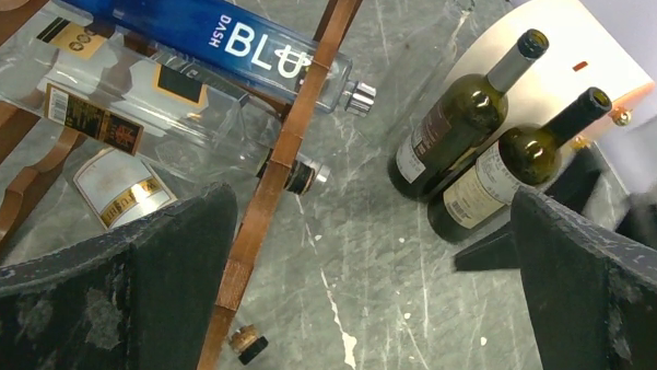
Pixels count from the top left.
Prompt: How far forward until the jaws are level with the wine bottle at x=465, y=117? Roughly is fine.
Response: 0.26 m.

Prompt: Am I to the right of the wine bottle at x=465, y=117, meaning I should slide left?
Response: no

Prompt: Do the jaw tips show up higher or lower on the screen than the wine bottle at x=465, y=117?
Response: In the camera image, the jaw tips appear lower than the wine bottle at x=465, y=117.

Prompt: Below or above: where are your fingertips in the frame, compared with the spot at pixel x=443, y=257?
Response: In the frame, the fingertips are above the spot at pixel x=443, y=257.

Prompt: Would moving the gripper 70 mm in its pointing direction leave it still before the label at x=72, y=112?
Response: yes

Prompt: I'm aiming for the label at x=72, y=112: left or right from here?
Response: Left, that's it.

